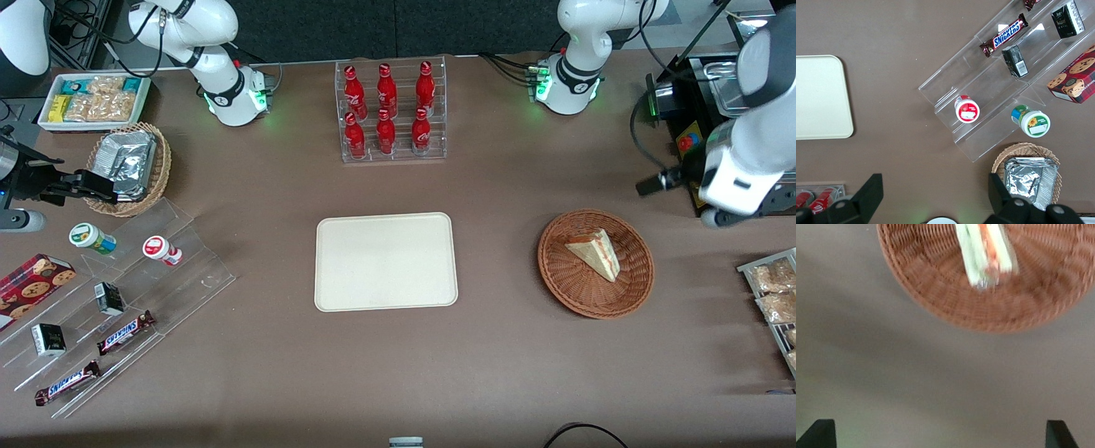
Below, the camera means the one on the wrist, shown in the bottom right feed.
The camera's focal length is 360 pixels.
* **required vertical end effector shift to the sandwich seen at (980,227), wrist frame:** up 10.4 cm
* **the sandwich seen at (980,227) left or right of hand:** right
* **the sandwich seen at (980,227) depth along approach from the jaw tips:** 26.3 cm
